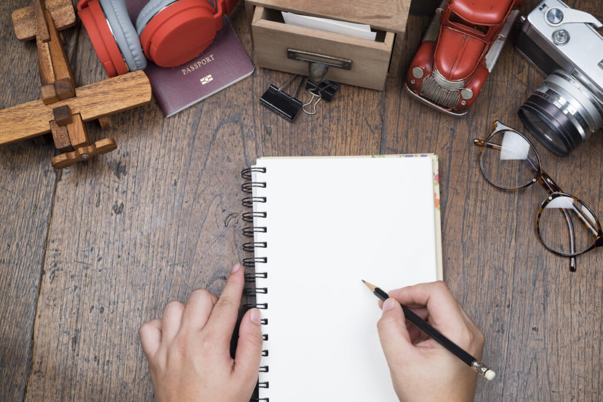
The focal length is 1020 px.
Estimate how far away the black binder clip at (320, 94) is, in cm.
87.8
